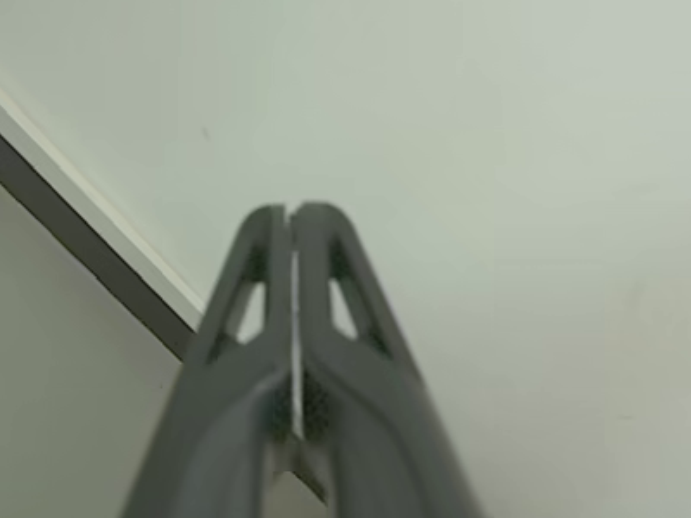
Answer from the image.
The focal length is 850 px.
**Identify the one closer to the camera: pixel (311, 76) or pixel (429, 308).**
It looks like pixel (311, 76) is nearer.

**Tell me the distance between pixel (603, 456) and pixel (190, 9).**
It's about 65.6 cm.

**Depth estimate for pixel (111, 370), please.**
Somewhere near 80.4 cm.

